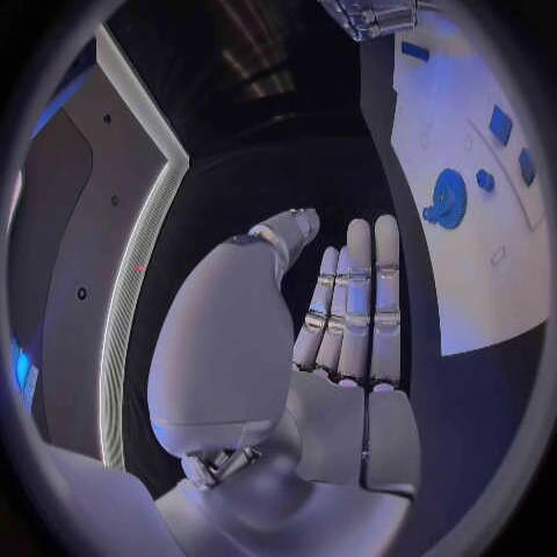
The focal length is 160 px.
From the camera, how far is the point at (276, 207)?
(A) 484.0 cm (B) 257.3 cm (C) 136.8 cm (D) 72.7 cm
D
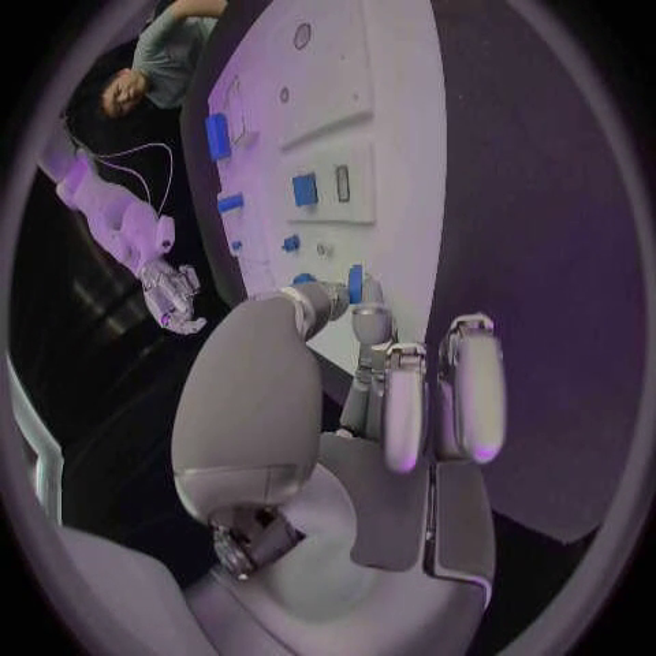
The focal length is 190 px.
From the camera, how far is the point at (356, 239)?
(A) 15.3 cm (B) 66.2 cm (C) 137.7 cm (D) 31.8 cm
A
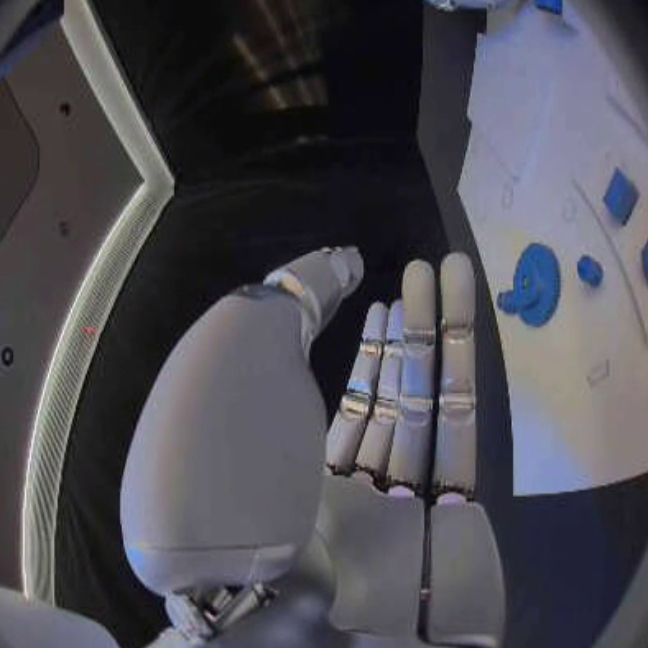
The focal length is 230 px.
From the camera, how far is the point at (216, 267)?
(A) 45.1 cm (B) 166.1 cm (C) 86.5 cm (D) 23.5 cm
C
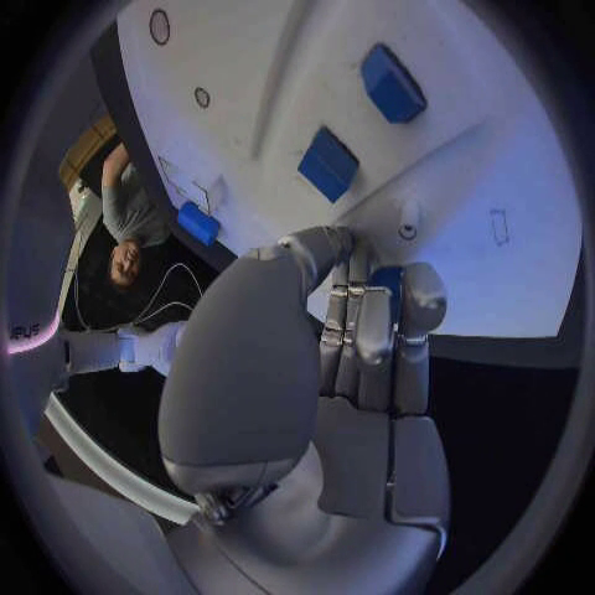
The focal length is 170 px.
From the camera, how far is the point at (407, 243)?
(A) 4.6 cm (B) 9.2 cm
B
